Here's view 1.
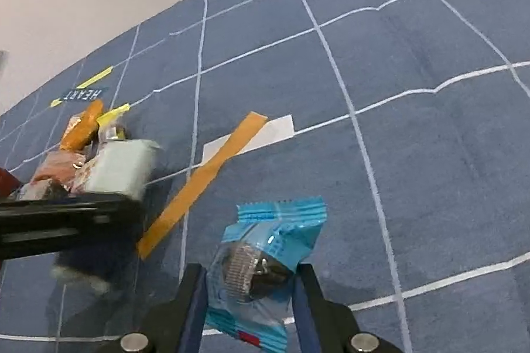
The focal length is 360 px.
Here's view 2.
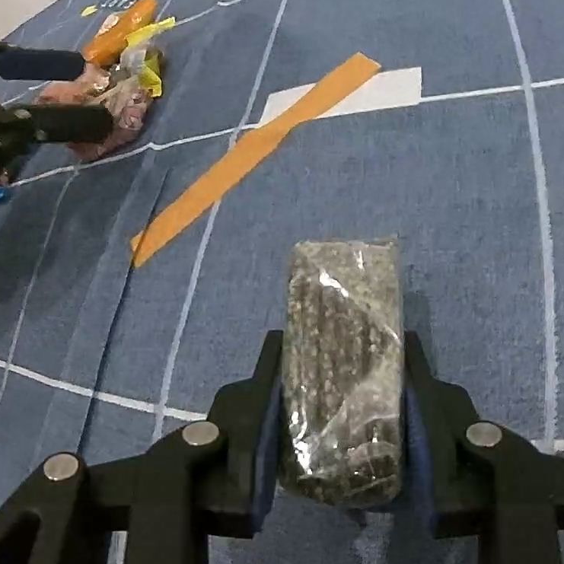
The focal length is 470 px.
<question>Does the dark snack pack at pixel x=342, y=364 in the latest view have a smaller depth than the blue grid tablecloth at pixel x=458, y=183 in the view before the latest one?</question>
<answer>Yes.</answer>
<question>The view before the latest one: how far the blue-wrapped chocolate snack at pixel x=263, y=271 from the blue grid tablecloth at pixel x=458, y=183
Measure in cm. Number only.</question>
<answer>13.0</answer>
